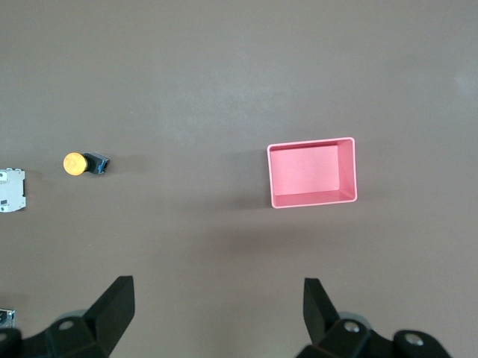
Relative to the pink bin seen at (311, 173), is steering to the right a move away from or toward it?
toward

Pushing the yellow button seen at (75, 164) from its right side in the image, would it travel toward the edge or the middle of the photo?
the edge

